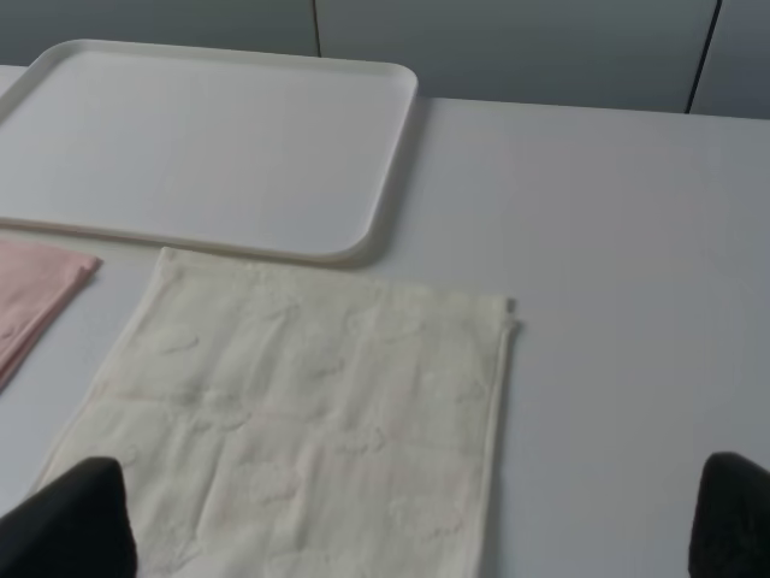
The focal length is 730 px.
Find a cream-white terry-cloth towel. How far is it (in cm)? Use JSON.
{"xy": [314, 410], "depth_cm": 45.2}
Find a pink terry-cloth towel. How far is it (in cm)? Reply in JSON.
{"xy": [30, 295], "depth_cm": 52.6}
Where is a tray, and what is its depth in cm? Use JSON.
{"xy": [203, 146], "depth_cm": 64.3}
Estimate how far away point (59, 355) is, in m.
0.491
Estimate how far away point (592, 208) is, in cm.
57.3
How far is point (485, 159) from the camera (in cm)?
61.8
